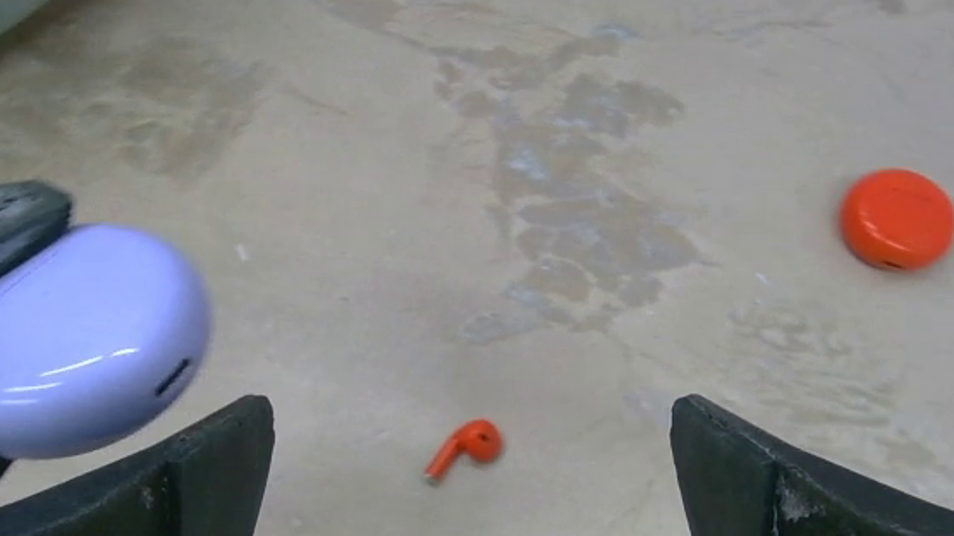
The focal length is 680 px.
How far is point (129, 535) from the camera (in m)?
0.09
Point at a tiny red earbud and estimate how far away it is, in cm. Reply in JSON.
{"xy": [477, 438], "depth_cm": 26.1}
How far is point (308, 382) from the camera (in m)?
0.28
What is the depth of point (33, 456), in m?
0.11
